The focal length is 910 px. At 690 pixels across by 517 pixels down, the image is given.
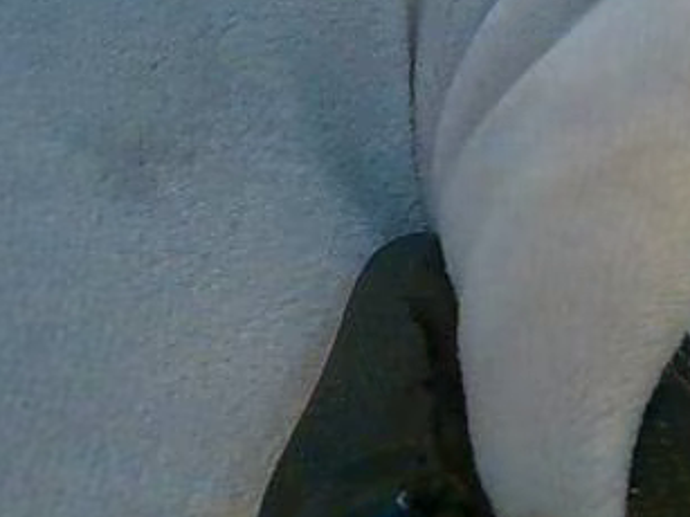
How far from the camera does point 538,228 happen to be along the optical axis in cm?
6.6

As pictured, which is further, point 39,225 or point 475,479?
point 39,225

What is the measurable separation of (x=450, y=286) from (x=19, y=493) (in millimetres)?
48

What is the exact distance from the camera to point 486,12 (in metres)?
0.086

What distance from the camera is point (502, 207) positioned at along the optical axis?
70mm

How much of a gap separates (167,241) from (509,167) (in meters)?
0.042

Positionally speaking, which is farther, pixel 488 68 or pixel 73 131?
pixel 73 131

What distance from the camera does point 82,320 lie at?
0.320ft

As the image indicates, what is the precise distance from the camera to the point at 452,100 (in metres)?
0.085

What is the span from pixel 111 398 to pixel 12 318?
14mm

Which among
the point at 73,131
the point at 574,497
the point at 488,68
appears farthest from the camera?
the point at 73,131

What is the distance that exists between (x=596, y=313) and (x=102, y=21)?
6.8cm

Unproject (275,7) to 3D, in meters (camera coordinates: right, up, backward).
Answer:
(-0.008, 0.028, -0.100)

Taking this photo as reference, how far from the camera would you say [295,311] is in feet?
0.313

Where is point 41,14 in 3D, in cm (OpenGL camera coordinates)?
(-3.4, 2.7, -10.4)

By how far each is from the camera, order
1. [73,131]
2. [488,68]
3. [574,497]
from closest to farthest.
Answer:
[574,497], [488,68], [73,131]

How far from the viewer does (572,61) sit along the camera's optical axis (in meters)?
0.076

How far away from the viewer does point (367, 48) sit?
0.317 feet

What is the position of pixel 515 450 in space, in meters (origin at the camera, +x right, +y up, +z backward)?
(0.011, -0.013, -0.061)

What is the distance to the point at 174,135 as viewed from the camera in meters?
0.102

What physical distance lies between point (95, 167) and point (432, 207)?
39 millimetres
